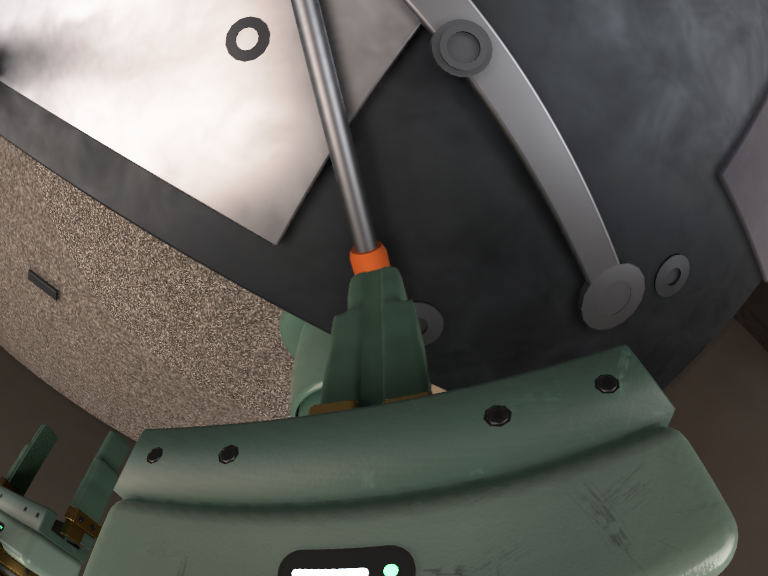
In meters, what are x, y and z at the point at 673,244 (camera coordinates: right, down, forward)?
(0.264, -0.040, 0.260)

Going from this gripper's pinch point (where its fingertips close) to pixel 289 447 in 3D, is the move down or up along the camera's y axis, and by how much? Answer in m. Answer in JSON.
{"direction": "down", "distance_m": 0.028}

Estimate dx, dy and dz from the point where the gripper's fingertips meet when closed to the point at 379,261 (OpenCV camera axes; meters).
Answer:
(-0.001, -0.019, 0.090)

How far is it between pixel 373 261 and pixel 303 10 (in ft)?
0.54

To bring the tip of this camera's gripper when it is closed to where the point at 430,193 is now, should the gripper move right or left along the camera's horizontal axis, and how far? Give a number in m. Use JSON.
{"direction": "right", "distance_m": 0.034}

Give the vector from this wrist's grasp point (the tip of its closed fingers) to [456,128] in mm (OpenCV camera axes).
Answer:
(50, -106, 71)

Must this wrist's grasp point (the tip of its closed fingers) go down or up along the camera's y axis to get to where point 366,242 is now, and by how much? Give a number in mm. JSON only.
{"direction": "up", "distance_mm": 31}

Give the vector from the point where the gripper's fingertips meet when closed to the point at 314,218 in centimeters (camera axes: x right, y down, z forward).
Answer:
(-4.8, -5.1, 10.4)

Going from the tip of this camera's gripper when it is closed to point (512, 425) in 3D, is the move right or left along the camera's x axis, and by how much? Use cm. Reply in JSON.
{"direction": "right", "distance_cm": 2.3}

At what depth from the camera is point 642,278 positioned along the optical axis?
26.8 centimetres

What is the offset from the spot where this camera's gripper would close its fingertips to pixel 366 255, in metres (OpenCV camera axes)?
(-0.010, -0.022, 0.087)

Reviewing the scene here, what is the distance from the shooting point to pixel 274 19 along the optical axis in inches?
7.01

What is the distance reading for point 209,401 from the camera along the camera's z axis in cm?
153.7

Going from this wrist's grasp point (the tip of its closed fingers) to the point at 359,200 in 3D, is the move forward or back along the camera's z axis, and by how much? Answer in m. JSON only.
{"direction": "forward", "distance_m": 0.072}

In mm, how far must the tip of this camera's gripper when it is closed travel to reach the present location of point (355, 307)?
30

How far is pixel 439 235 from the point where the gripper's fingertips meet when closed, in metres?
0.12

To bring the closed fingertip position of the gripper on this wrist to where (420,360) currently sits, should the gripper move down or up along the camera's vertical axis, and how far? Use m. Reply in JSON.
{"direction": "down", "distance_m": 0.018}

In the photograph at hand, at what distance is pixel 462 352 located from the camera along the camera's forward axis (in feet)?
1.05
